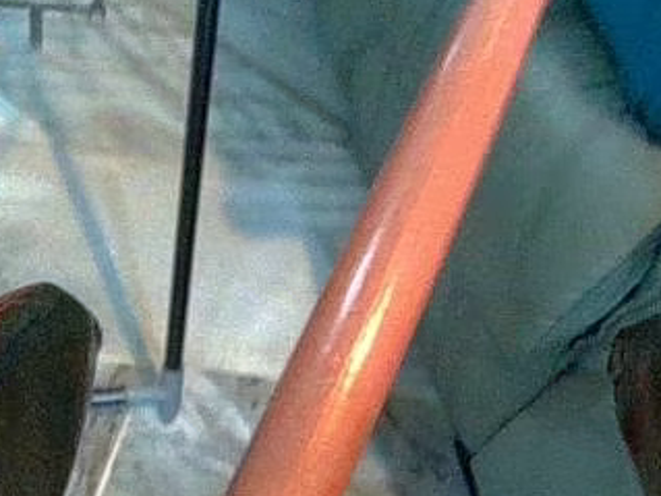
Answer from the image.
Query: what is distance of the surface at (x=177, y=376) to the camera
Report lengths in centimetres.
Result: 84.9 cm
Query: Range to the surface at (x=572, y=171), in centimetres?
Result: 65.0 cm
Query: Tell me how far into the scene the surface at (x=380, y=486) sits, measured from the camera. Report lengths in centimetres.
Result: 87.7 cm
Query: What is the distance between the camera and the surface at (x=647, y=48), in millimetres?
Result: 638 mm
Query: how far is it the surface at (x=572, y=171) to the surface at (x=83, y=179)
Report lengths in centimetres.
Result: 59.8 cm
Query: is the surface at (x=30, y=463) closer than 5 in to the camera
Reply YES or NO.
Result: YES
